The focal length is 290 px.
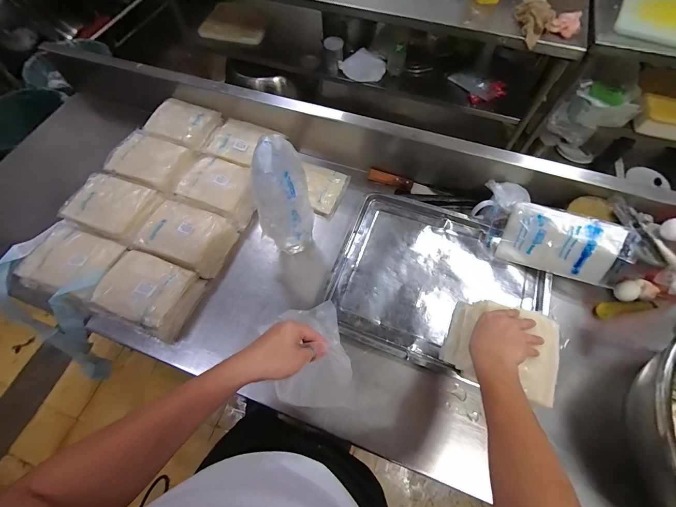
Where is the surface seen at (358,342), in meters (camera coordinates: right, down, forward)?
(0.045, 0.196, 0.647)

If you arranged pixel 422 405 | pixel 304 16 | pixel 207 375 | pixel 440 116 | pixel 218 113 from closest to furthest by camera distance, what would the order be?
pixel 207 375 → pixel 422 405 → pixel 218 113 → pixel 304 16 → pixel 440 116

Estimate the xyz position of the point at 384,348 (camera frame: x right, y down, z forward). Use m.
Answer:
(0.102, 0.207, 0.643)

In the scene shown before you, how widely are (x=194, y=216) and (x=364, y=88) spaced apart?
1995 mm

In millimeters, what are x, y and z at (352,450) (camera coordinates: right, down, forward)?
(63, 876, 1311)

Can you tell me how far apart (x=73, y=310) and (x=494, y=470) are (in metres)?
0.88

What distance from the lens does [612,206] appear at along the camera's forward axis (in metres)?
0.67

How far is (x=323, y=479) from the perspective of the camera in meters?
0.36

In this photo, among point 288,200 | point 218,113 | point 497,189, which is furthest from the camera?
point 218,113

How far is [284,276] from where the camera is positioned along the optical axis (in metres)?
0.78

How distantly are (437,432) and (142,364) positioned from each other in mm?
1670

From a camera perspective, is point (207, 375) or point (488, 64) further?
point (488, 64)

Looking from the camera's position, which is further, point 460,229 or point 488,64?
point 488,64

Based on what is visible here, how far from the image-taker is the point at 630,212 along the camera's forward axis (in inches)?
25.42

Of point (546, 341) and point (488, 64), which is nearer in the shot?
point (546, 341)

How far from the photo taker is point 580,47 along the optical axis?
117.8 cm

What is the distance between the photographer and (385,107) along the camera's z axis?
7.617ft

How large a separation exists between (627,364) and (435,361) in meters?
0.44

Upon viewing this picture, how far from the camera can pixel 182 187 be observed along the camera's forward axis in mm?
777

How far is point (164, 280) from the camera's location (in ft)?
2.17

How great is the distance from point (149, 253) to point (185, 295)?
0.473ft

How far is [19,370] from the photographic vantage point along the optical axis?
1614mm

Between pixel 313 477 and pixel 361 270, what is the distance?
438mm
